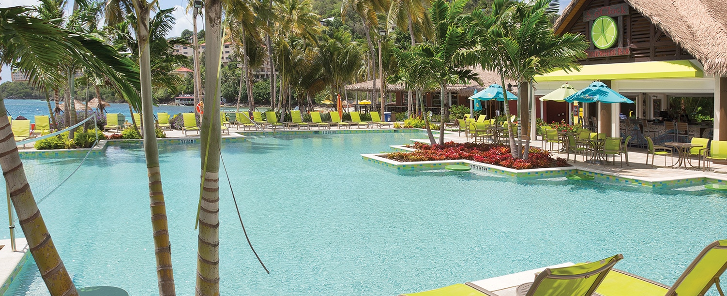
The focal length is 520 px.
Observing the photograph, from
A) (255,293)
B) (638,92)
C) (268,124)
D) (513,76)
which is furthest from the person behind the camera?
(268,124)

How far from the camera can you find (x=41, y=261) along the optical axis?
2.09 m

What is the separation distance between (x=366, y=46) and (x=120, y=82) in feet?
109

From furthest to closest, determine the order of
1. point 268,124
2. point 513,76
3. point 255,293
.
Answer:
1. point 268,124
2. point 513,76
3. point 255,293

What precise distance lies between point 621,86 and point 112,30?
1634 cm

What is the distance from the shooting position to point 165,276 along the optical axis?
2709mm

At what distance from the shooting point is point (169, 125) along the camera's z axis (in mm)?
22991

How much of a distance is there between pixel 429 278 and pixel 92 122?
1865 cm

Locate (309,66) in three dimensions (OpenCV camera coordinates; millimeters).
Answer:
(-3187, -4815, 30640)

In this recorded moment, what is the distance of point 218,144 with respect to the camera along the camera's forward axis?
7.69 ft

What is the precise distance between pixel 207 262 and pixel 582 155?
44.3 ft

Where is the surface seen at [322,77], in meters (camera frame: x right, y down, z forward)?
(-2.54, -4.40, 32.20)

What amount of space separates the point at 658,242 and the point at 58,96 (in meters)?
24.2

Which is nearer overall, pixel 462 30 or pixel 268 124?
pixel 462 30

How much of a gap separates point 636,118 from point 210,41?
1715cm

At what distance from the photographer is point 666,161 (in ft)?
42.4

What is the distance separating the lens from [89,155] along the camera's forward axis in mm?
15545

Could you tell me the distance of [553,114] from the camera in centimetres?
2614

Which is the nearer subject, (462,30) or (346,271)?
(346,271)

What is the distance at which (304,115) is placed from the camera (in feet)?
91.6

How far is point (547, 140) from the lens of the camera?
14921mm

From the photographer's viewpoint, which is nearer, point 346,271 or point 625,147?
point 346,271

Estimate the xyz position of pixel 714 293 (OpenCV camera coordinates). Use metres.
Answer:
(3.30, 1.37, 4.94)
